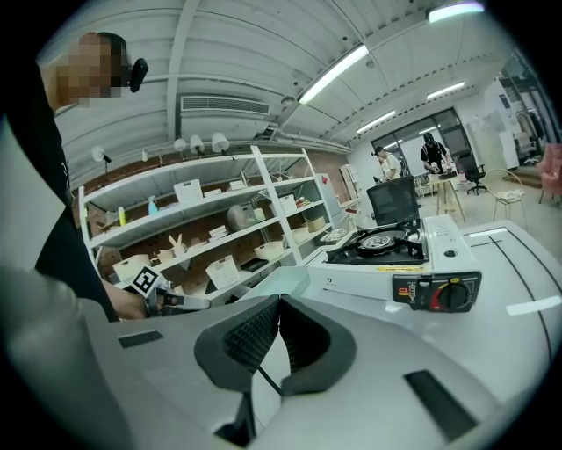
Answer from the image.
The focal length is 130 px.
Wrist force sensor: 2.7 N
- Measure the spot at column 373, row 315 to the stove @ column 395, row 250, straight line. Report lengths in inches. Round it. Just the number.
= 5
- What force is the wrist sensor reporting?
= The wrist sensor is reporting 2.7 N.
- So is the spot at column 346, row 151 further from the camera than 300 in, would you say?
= no
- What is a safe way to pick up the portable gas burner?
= With its flame off and cooled, by its base
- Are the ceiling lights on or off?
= The ceiling lights are on.
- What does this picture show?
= A fisheye view over a gripper's dark jaws shows a portable gas stove on a white table, with a person at the left, white shelves behind and other people in the background of a bright room.
